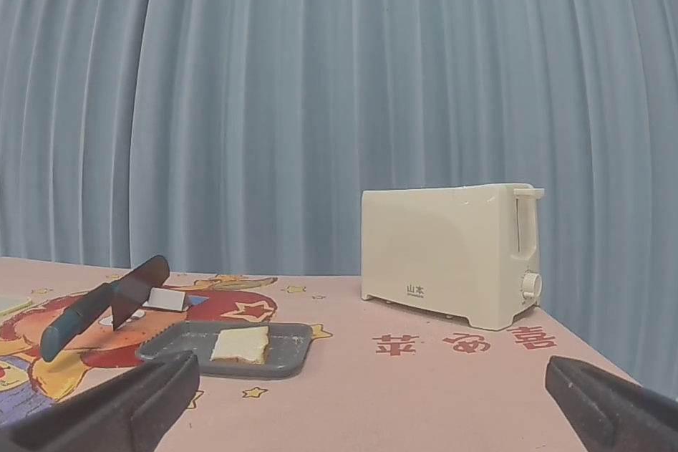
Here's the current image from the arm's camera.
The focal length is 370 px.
**Could you tell me the width of the cream toaster? (Unit: cm) Roughly is fine. Tell me briefly.**
Somewhere near 15 cm.

**how long is the thing, the cream toaster
(Unit: cm) Roughly is fine. Answer in a sentence.**
It measures roughly 24 cm.

**Work out whether the cream toaster or the grey plate is the more distant one. Tell me briefly.**
The cream toaster, by depth.

